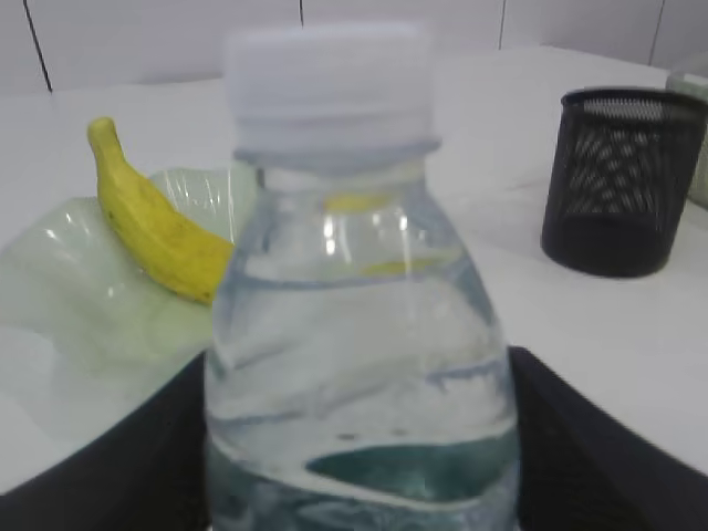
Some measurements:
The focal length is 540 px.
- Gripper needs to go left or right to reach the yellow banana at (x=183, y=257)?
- Left
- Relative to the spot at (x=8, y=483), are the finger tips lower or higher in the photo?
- Higher
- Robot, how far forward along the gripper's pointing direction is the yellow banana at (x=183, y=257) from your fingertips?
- 18.7 cm
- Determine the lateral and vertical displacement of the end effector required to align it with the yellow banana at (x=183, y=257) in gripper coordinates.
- Left: 10.1 cm and down: 4.4 cm
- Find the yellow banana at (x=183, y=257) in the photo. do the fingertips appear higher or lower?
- Lower
